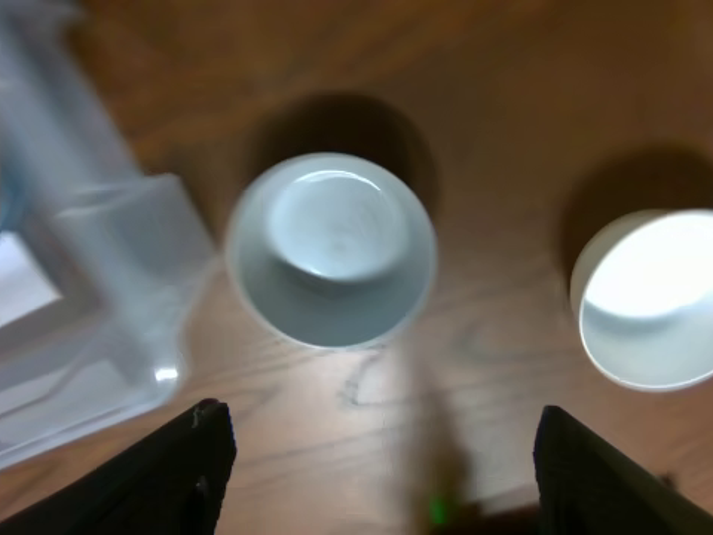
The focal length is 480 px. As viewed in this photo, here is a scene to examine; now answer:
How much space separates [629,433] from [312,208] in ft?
0.99

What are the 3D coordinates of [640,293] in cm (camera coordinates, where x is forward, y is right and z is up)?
(32.4, 19.7, -1.8)

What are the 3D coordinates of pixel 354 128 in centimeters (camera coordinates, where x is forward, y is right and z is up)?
(29.5, -0.1, 8.5)

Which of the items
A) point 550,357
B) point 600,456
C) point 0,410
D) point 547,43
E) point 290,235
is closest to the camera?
point 600,456

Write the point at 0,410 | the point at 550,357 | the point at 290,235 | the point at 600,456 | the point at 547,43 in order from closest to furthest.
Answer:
the point at 600,456
the point at 547,43
the point at 290,235
the point at 550,357
the point at 0,410

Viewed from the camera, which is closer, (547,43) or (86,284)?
(547,43)

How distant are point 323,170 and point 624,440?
0.32 metres

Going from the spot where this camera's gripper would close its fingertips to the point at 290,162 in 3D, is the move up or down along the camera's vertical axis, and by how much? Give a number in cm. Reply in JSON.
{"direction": "up", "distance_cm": 9.7}

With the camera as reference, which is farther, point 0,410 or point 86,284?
point 0,410

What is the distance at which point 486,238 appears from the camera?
31.7 cm

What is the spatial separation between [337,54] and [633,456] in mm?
377

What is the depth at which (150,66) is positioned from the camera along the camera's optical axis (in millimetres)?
286

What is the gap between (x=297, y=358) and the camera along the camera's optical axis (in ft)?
1.17

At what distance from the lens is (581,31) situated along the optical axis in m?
0.27

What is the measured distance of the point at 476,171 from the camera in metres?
0.30

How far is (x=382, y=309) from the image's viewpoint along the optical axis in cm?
31.2

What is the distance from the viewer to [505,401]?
364 mm

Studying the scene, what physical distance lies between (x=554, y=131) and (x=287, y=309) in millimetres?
200

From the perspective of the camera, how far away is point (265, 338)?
350mm

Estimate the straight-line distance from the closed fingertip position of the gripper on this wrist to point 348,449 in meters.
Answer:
0.31

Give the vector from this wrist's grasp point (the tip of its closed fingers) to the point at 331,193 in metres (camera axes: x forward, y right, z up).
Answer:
(0.215, -0.019, 0.081)

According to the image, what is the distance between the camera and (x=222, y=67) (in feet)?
0.94

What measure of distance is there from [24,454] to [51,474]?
0.03 metres

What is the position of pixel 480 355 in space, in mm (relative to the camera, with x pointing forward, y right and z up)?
(350, 91, -65)

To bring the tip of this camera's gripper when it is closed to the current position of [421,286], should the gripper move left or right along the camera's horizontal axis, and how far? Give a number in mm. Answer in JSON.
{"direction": "right", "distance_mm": 36}

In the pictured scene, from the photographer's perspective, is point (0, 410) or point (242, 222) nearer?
point (242, 222)

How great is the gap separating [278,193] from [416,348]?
5.76 inches
